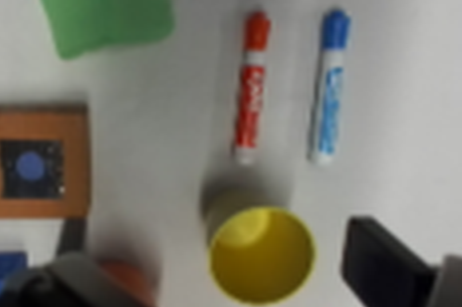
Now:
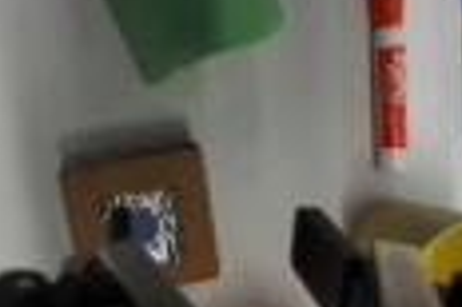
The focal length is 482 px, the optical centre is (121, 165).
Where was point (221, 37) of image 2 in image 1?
[120, 32]
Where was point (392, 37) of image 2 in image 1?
[255, 59]
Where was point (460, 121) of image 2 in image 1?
[303, 135]
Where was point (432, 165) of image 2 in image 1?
[276, 165]
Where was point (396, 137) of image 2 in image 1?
[246, 138]
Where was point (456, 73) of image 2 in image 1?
[305, 96]
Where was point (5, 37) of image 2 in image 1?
out of view
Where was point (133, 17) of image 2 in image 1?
[55, 3]
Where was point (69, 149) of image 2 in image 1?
out of view
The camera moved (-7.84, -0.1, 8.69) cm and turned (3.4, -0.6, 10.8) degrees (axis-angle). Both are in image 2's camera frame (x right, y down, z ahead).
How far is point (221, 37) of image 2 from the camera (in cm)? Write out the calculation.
In image 1: (120, 32)
Lens distortion: small
With the camera's turn undone = (120, 32) rotated by (-3.4, 0.6, -10.8) degrees = (103, 64)
Disparity in x = 103 - 221 = -118 px
Pixels from centre = 103 - 121 = -18 px
Depth = (focal length · move right - pixels from centre · move ahead) / disparity = (482 · (-7.84) - (-18) · 8.69) / (-118) = (-3778.88 - (-156.42)) / (-118) = -3622.46 / (-118) = 30.7 cm
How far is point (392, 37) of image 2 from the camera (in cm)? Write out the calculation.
In image 1: (255, 59)
Lens distortion: small
With the camera's turn undone = (255, 59) rotated by (-3.4, 0.6, -10.8) degrees = (239, 65)
Disparity in x = 239 - 392 = -153 px
Pixels from centre = 239 - 121 = 118 px
Depth = (focal length · move right - pixels from centre · move ahead) / disparity = (482 · (-7.84) - 118 · 8.69) / (-153) = (-3778.88 - 1025.42) / (-153) = -4804.3 / (-153) = 31.4 cm
